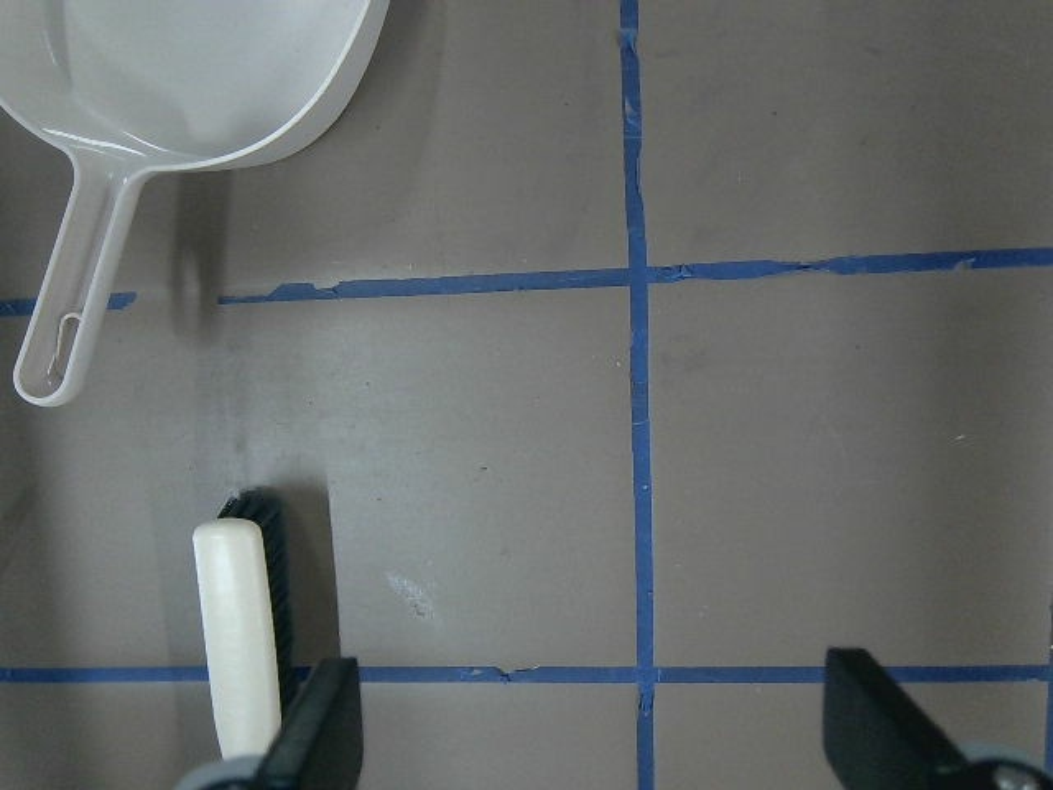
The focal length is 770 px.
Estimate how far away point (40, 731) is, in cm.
50.4
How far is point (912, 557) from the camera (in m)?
0.443
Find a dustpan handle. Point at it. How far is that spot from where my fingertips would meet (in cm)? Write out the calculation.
Where the fingertips would meet: at (586, 670), depth: about 16.0 cm
Dustpan handle: at (74, 292), depth: about 39.2 cm
Ahead = object depth - fingertip depth = 39.2 - 16.0 = 23.2 cm
Right of the fingertips: about -24.6 cm
Down from the fingertips: about -11.1 cm
Distance = sqrt(ahead^2 + right^2 + down^2) = sqrt(23.2^2 + (-24.6)^2 + (-11.1)^2) = 35.6 cm
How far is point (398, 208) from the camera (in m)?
0.443
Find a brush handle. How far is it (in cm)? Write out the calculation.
Location: (227, 543)
Edge pixels: (225, 518), (252, 752)
Span in pixels = sqrt((252 - 225)^2 + (752 - 518)^2) = 236 px
Real span: about 13.5 cm
Depth = focal length * real span / span in pixels = 770 * 13.5 / 236 = 44.0 cm
